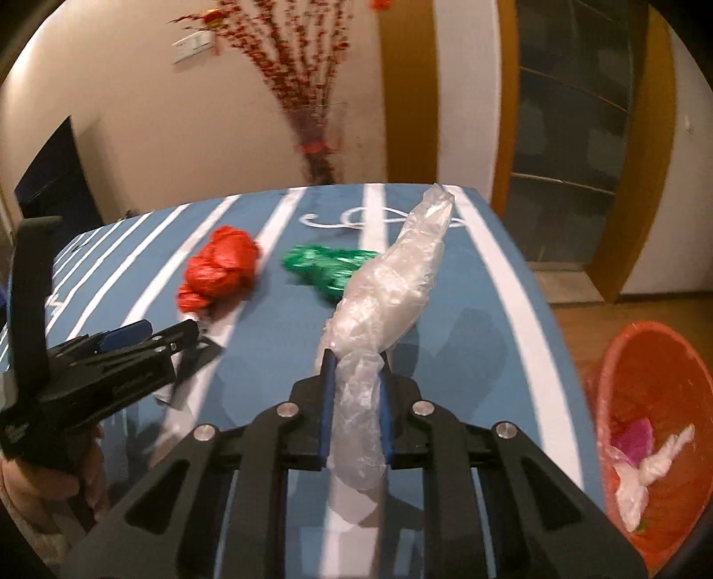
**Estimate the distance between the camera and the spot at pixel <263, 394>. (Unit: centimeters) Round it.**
17

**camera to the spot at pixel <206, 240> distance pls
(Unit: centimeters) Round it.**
34

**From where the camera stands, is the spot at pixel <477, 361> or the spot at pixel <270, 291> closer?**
spot at pixel <477, 361>

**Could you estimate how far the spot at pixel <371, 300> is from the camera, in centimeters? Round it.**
13

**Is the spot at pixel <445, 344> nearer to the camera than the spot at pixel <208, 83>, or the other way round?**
spot at pixel <445, 344>

